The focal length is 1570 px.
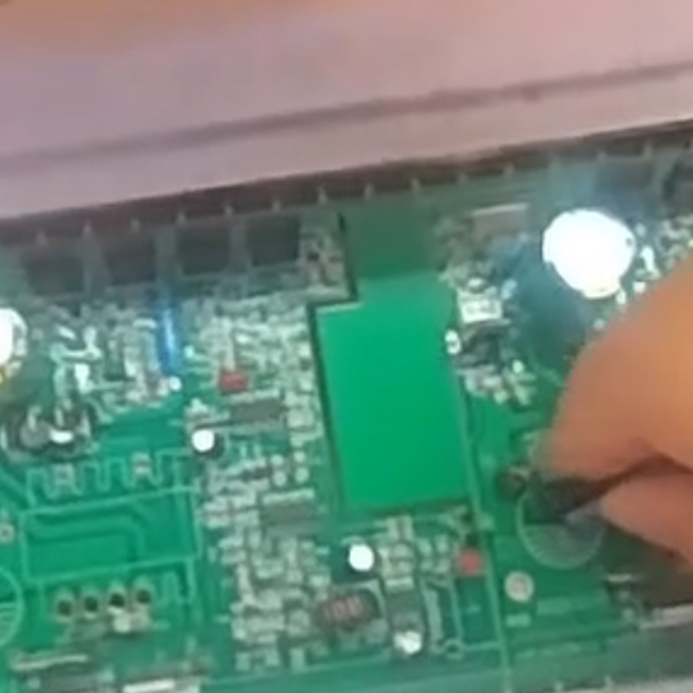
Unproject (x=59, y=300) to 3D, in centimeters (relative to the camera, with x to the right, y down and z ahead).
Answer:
(-5.7, -0.9, 31.0)

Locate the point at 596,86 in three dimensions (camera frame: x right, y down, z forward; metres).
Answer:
(0.050, -0.052, 0.313)

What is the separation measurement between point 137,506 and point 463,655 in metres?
0.067

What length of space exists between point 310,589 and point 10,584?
57mm

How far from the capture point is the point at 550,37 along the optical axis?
314mm

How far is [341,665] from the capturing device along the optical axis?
0.302 m

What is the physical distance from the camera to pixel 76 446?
1.004 feet

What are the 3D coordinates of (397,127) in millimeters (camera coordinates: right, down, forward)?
(10, -43, 310)

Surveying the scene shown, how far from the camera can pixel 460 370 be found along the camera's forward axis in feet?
1.022

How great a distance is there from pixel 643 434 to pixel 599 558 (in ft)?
0.205

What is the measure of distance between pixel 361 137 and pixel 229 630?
0.321ft

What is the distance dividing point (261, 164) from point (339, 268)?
2.7 cm

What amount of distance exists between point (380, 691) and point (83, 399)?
0.079m

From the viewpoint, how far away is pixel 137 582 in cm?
30.2

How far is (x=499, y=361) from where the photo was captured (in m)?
0.314

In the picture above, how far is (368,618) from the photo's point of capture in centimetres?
30.4

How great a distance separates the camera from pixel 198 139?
304mm

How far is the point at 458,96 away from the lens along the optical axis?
0.311 m
